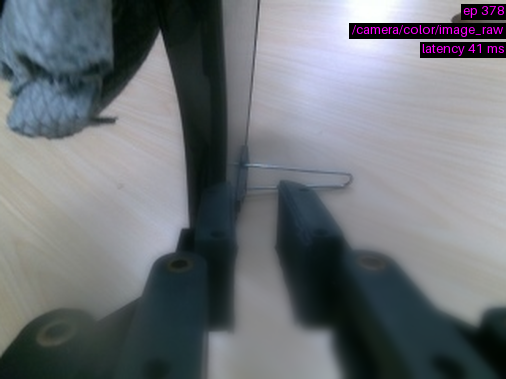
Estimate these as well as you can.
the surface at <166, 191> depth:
25.2 cm
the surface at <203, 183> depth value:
10.1 cm
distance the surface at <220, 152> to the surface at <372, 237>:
14.1 cm
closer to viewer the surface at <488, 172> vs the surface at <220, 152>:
The surface at <220, 152>
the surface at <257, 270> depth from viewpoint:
19.9 cm
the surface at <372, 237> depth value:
20.7 cm
